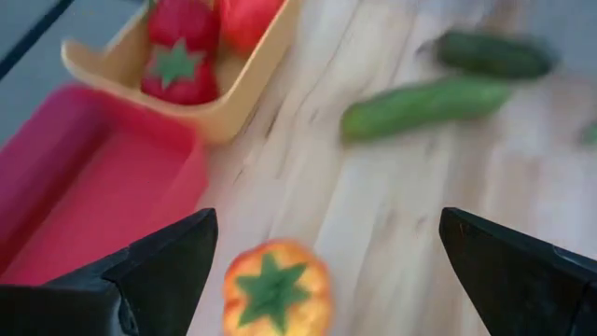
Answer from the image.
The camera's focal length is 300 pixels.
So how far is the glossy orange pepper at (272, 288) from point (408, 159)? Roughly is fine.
0.18 metres.

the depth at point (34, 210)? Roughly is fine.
0.25 metres.

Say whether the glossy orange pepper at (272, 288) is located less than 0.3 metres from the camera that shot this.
Yes.

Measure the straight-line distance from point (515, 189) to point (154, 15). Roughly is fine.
0.37 metres.

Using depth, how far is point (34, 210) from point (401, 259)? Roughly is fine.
0.31 metres.

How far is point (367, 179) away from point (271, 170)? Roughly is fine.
0.09 metres.

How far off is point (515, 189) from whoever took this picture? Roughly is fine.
0.28 metres.

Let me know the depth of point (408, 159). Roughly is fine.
0.29 metres.

